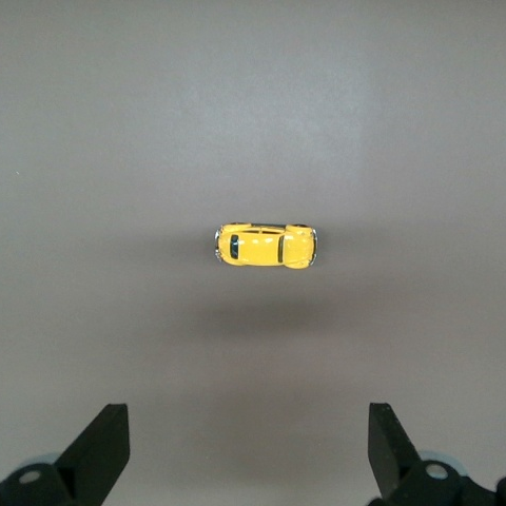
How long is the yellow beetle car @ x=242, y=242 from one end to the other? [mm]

110

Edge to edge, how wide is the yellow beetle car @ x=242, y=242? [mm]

45

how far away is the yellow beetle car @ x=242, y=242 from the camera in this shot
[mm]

434

